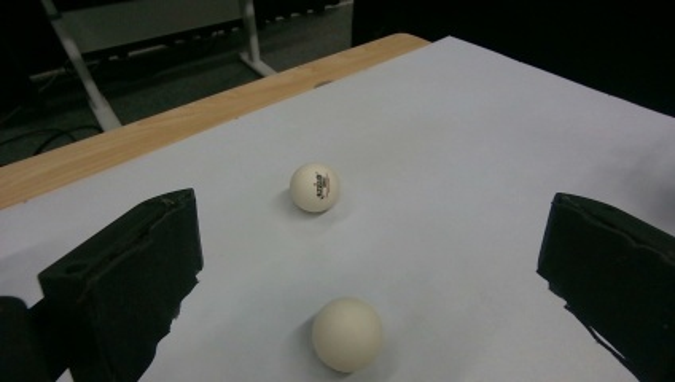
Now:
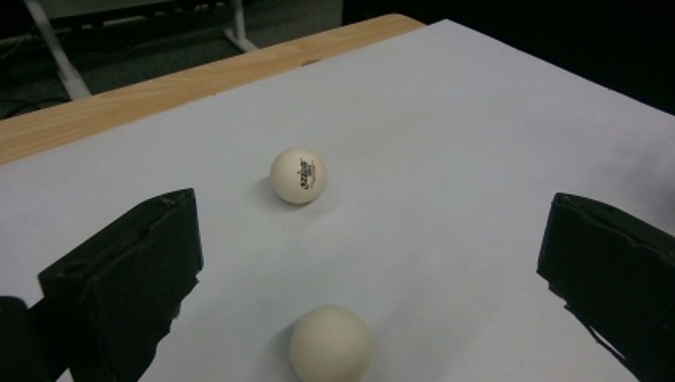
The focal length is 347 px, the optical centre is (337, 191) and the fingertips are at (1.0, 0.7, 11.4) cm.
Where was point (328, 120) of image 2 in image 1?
[341, 136]
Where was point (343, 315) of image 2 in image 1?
[357, 306]
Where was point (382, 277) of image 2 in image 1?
[394, 277]
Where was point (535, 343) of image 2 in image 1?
[541, 341]
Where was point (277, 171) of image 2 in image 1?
[296, 183]
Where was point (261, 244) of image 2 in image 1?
[283, 249]
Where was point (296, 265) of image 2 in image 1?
[315, 266]
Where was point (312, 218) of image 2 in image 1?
[329, 225]
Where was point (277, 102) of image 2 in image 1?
[294, 122]
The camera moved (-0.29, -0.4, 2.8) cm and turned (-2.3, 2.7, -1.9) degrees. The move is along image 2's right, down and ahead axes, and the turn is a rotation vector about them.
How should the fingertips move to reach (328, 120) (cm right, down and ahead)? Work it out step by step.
Match in image 1: (341, 136)
Lens distortion: small
Corrected for the turn = (341, 136) rotated by (2.3, -2.7, 1.9) degrees = (327, 121)
Shift in x = 327 - 328 = -1 px, too small to triangulate
Estimated depth ≈ 33.4 cm
Right of the camera = (x - centre x) × depth / focal length = (328 - 337) × 33.4 / 347 = -0.9 cm
Down from the camera = (y - centre y) × depth / focal length = (120 - 191) × 33.4 / 347 = -6.8 cm
From the fingertips = (right, down, depth) - fingertips = (-0.9, -6.8, 33.4) - (1.0, 0.7, 11.4) = (-1.9, -7.5, 22.0) cm
Between the fingers? no
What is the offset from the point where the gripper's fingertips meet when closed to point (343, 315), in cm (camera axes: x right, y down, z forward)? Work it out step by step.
Match in image 1: (357, 306)
Lens distortion: small
Corrected for the turn = (357, 306) rotated by (2.3, -2.7, 1.9) degrees = (337, 291)
Shift in y = 291 - 315 = -24 px
Pixels from centre = 291 - 191 = 100 px
Depth = (focal length × move down - pixels from centre × move ahead) / shift = (347 × (-0.4) - 100 × 2.8) / (-24) = (-138.8 - 280) / (-24) = -418.8 / (-24) = 17.4 cm
Right of the camera = (x - centre x) × depth / focal length = (343 - 337) × 17.4 / 347 = 0.3 cm
Down from the camera = (y - centre y) × depth / focal length = (315 - 191) × 17.4 / 347 = 6.2 cm
From the fingertips = (right, down, depth) - fingertips = (0.3, 6.2, 17.4) - (1.0, 0.7, 11.4) = (-0.7, 5.5, 6.0) cm
Between the fingers? no
